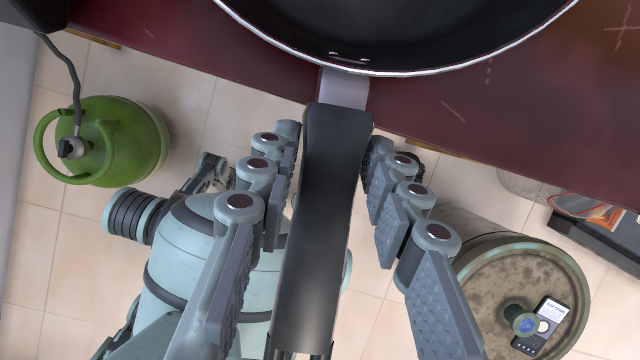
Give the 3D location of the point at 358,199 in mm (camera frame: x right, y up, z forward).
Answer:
(137, -70, 1122)

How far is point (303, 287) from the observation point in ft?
0.480

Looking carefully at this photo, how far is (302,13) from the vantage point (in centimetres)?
17.8

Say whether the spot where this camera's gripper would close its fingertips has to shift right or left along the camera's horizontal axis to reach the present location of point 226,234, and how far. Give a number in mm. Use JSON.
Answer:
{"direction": "left", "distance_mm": 30}

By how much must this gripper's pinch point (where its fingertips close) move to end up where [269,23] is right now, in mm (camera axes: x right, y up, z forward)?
(-30, 69, 3)

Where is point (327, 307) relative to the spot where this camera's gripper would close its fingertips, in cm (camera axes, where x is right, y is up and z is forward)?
(-0.2, -6.7, -0.1)

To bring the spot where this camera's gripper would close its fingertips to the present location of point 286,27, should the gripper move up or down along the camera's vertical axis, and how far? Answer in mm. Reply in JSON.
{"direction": "up", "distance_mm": 73}

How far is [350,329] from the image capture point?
4.020ft

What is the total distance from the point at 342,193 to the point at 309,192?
0.015m

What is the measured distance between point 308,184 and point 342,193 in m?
0.016

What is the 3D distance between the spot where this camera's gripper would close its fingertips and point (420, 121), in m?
0.082

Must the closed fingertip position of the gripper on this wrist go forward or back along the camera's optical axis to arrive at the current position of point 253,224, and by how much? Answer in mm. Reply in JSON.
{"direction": "back", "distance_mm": 59}

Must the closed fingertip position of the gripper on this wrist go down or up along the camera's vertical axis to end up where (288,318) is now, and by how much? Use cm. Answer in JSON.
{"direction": "down", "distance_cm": 7.2}

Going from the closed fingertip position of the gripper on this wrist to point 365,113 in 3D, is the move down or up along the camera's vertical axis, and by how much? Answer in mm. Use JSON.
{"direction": "up", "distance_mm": 23}

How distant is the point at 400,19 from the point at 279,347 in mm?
186

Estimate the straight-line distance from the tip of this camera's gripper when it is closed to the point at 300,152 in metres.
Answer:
0.938

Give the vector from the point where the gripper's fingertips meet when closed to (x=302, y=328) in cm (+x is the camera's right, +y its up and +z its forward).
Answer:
(-1.4, -7.7, -0.2)

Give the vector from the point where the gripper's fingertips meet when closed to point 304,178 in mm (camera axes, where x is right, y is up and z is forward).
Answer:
(-13, -7, -5)

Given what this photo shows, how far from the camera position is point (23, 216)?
1.086 metres

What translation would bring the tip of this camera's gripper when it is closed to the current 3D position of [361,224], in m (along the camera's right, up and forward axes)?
(0.145, -0.169, 0.992)
